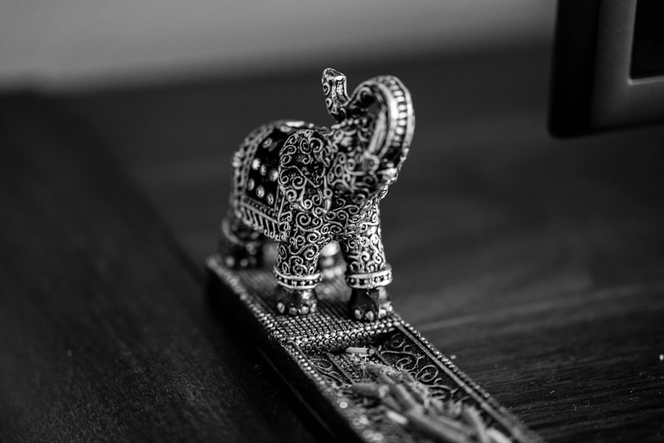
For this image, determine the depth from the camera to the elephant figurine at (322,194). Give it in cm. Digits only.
36.4

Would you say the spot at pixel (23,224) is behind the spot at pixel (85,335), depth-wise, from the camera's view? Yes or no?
yes

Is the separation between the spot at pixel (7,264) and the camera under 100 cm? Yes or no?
yes

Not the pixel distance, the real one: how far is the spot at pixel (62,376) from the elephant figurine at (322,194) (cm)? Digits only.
9.2

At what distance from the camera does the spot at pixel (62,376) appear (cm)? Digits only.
38.7

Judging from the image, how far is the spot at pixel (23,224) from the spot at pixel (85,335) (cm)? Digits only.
9.9

